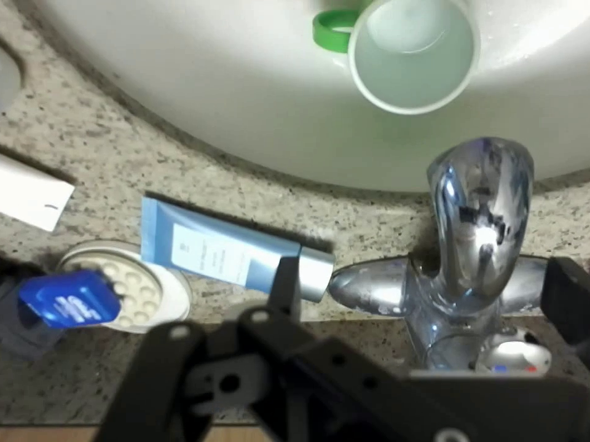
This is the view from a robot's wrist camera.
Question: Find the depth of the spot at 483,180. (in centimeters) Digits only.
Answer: 17.0

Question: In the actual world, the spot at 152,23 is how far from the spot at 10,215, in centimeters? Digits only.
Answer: 14.1

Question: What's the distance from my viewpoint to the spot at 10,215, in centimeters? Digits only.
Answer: 27.9

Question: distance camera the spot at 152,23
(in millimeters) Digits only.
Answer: 282

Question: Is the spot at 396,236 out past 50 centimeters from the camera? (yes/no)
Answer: no

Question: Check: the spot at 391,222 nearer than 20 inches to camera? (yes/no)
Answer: yes

